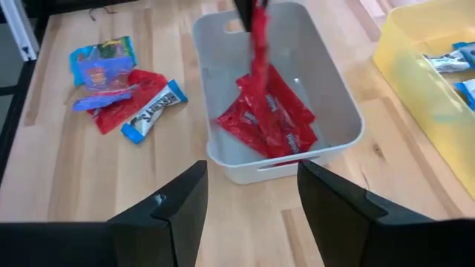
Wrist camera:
three-part end effector move to the white bin at pixel column 300, row 59: 75 mm to the right, 32 mm up, 236 mm forward
measured fingertip distance to the red candy packet at pixel column 109, row 116: 275 mm
